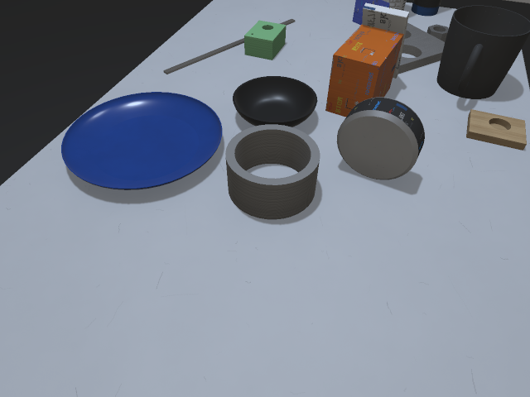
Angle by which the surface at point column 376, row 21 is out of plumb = 21°
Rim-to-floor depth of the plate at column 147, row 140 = 1.6 cm
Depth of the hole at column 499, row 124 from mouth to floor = 0.8 cm
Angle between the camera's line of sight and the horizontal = 46°
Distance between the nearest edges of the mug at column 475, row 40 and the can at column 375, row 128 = 15.1 cm
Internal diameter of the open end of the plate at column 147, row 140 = 17.8 cm
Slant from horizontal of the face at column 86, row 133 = 24°
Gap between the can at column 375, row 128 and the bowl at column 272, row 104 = 5.2 cm
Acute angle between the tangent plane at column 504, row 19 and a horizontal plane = 88°
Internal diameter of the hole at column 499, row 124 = 2.6 cm
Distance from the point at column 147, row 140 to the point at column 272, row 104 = 17.0 cm
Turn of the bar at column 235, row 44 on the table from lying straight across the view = 44°
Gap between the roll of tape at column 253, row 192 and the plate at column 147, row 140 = 2.4 cm
